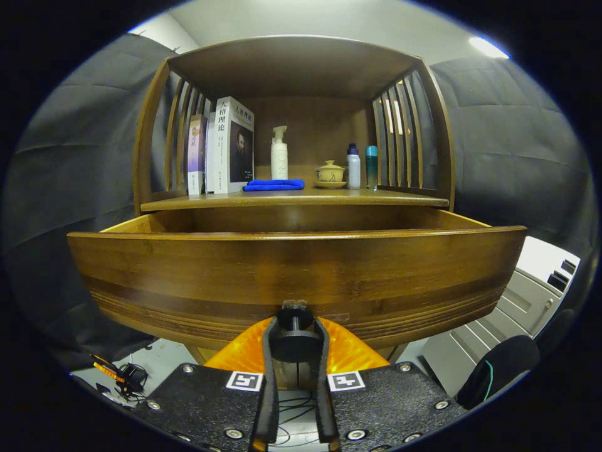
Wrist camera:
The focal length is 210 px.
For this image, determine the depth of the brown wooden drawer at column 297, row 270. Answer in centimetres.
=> 13.7 cm or so.
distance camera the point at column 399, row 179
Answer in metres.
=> Roughly 0.477 m from the viewpoint.
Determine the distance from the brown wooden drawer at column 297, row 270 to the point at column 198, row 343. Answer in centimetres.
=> Just about 14.1 cm.
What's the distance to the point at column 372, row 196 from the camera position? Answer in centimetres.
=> It's about 29.6 cm away.
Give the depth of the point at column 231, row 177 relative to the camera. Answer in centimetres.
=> About 42.9 cm.
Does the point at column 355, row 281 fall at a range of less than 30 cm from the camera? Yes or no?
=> Yes
